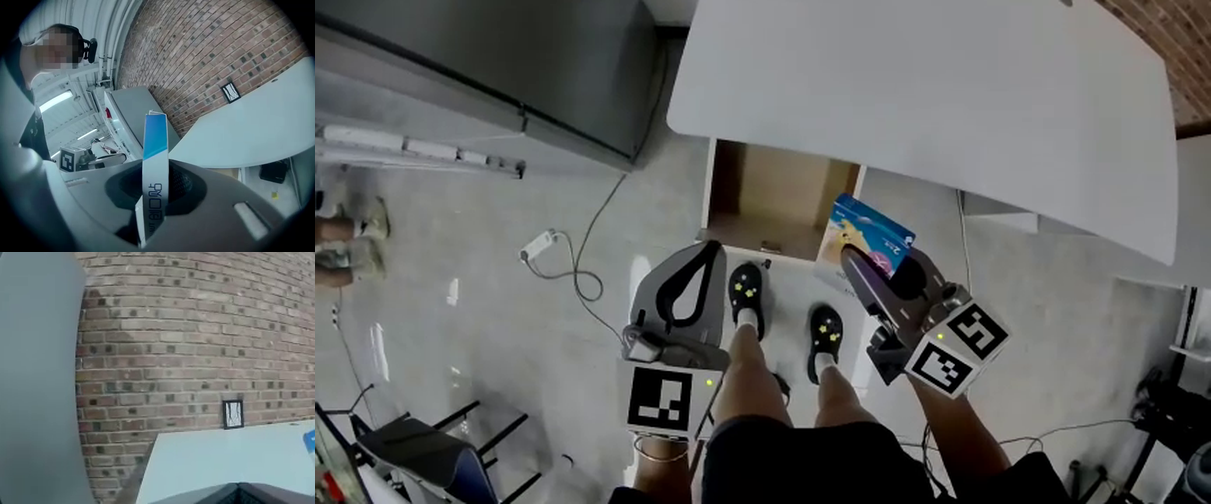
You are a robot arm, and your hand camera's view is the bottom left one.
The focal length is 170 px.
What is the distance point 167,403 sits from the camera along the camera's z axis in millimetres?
840

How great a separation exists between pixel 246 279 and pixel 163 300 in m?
0.496

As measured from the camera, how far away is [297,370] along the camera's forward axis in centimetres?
78.8

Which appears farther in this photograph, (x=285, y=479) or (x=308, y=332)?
(x=308, y=332)

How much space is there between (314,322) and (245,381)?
691mm

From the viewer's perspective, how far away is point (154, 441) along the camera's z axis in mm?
837

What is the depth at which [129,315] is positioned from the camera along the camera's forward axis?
87.4 cm

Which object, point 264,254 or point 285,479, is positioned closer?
point 285,479

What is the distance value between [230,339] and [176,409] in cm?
46.1

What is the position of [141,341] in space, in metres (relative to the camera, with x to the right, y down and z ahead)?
(-0.081, -0.174, 0.863)

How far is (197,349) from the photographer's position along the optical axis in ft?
2.758

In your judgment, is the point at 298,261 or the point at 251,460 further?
the point at 298,261

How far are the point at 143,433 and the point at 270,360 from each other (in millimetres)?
791

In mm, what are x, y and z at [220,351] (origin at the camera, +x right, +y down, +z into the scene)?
(313, -143, 831)

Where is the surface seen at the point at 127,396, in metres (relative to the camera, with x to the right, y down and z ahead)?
(-0.143, 0.086, 0.856)

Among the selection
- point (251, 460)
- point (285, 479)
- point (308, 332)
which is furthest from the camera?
point (308, 332)

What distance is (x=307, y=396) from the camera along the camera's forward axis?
0.773m

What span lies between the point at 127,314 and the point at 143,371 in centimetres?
29.2

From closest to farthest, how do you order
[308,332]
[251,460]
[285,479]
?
1. [285,479]
2. [251,460]
3. [308,332]

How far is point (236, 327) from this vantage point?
83.0 centimetres

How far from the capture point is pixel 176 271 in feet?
2.848

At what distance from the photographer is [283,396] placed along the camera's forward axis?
2.590 feet

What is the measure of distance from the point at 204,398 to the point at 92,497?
770 millimetres
